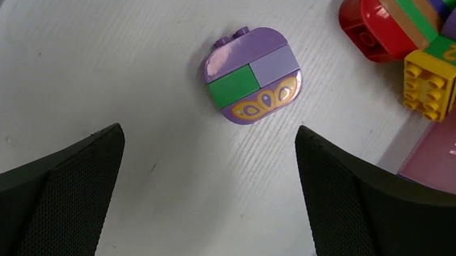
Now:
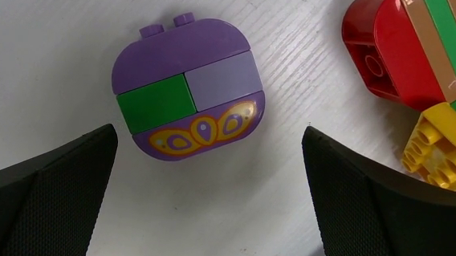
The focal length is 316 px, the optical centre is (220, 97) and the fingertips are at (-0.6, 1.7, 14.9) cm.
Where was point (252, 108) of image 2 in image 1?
[295, 81]
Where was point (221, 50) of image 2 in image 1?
[270, 46]
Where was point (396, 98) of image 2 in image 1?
[387, 56]
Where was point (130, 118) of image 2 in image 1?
[217, 98]
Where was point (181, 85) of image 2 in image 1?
[248, 71]
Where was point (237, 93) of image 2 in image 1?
[283, 72]
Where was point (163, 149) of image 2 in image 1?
[241, 116]
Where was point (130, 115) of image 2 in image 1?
[217, 96]
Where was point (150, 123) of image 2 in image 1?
[231, 99]
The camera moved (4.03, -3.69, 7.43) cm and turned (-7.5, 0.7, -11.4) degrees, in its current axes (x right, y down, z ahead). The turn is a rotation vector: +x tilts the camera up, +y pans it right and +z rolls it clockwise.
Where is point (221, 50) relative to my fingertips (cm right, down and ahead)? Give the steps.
Same point in image 1: (270, 46)
Lens distortion: small
Corrected for the turn = (270, 46) rotated by (7.5, -0.7, 11.4) degrees = (281, 14)
Shift in x = 281 - 221 = 60 px
Pixels from centre = 281 - 220 = 61 px
Depth = (focal length * move right - pixels from centre * move ahead) / shift = (316 * 4.03 - 61 * 7.43) / 60 = (1273.48 - 453.23) / 60 = 820.25 / 60 = 13.7 cm
Right of the camera = (x - centre x) * depth / focal length = (221 - 220) * 13.7 / 316 = 0.0 cm
Down from the camera = (y - centre y) * depth / focal length = (50 - 97) * 13.7 / 316 = -2.0 cm
From the fingertips = (right, down, depth) - fingertips = (0.0, -2.0, 13.7) - (-0.6, 1.7, 14.9) = (0.6, -3.7, -1.2) cm
Between the fingers? no
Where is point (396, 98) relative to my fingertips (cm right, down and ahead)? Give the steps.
Same point in image 1: (387, 56)
Lens distortion: small
Corrected for the turn = (387, 56) rotated by (7.5, -0.7, 11.4) degrees = (394, 48)
Shift in y = 48 - 98 = -50 px
Pixels from centre = 48 - 97 = -49 px
Depth = (focal length * move down - pixels from centre * move ahead) / shift = (316 * (-3.69) - (-49) * 7.43) / (-50) = (-1166.04 - (-364.07)) / (-50) = -801.97 / (-50) = 16.0 cm
Right of the camera = (x - centre x) * depth / focal length = (396 - 220) * 16.0 / 316 = 8.9 cm
Down from the camera = (y - centre y) * depth / focal length = (98 - 97) * 16.0 / 316 = 0.1 cm
From the fingertips = (right, down, depth) - fingertips = (8.9, 0.1, 16.0) - (-0.6, 1.7, 14.9) = (9.5, -1.6, 1.1) cm
Between the fingers? no
